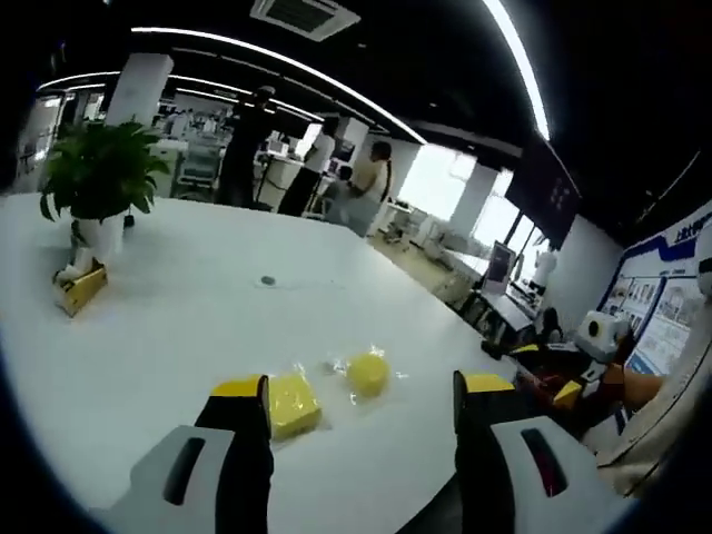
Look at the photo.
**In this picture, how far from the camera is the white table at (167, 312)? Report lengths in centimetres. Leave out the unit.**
33.2

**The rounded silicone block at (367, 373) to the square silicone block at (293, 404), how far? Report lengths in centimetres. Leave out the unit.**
16.2

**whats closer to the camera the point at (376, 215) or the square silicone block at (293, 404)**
square silicone block at (293, 404)

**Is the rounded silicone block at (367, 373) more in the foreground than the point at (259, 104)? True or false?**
true

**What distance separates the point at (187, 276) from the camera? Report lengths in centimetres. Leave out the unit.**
44.3

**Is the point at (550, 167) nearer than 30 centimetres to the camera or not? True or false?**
false

